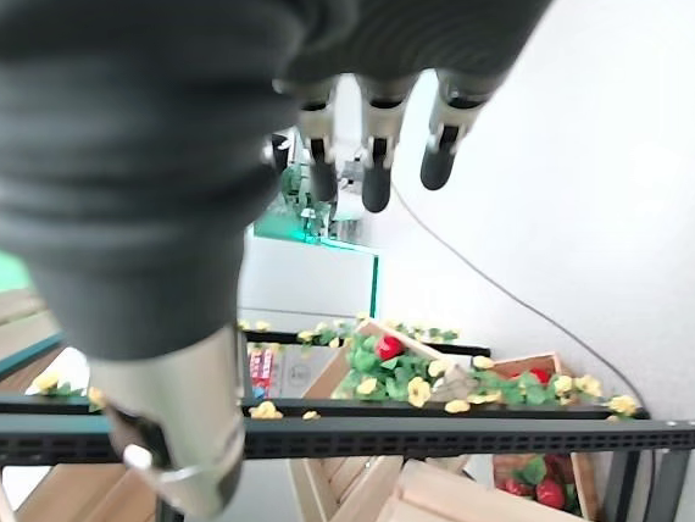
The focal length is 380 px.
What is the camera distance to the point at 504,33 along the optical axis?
8.7 centimetres

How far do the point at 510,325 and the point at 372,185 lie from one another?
1.035 meters

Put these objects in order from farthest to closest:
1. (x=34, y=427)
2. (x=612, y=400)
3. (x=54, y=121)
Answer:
(x=612, y=400), (x=34, y=427), (x=54, y=121)

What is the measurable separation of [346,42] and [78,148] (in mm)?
57

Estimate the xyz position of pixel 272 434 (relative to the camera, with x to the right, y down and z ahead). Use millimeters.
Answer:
(-75, 173, 368)

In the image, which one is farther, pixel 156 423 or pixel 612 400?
pixel 612 400

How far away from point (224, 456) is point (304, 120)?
0.117 meters

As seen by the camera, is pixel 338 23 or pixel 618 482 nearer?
pixel 338 23

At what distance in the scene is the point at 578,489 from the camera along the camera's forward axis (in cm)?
77.9

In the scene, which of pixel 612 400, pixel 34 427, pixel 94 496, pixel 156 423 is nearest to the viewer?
pixel 156 423

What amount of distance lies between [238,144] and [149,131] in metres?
0.014

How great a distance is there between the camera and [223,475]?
102 mm

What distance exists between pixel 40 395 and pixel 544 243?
1095 millimetres

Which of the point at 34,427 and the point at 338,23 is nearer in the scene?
the point at 338,23

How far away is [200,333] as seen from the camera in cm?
7.7

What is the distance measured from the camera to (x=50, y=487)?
436 millimetres

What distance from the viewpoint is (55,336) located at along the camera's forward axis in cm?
66.4

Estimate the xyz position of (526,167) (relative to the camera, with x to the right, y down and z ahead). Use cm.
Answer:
(50.9, -26.4, 116.5)

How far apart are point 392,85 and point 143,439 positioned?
0.110 meters

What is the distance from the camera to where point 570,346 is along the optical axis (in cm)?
92.8

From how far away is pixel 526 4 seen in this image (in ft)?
0.266

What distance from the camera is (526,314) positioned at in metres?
1.063

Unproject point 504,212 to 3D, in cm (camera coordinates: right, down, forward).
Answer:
(47.0, -14.3, 121.2)
